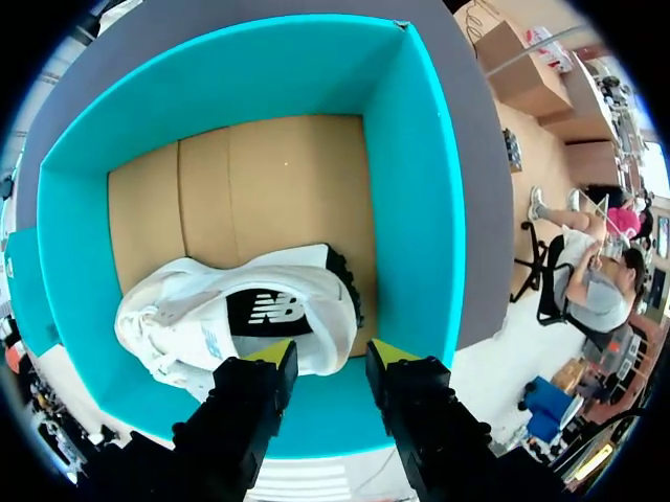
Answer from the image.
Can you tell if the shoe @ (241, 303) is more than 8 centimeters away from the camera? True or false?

true

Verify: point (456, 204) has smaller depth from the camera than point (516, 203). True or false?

true

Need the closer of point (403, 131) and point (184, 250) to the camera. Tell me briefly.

That's point (403, 131).

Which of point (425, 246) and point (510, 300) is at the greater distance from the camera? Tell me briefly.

The more distant is point (510, 300).

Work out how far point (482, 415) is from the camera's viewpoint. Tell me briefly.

It's about 149.4 centimeters away.

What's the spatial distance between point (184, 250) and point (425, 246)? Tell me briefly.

They're about 23.7 centimeters apart.

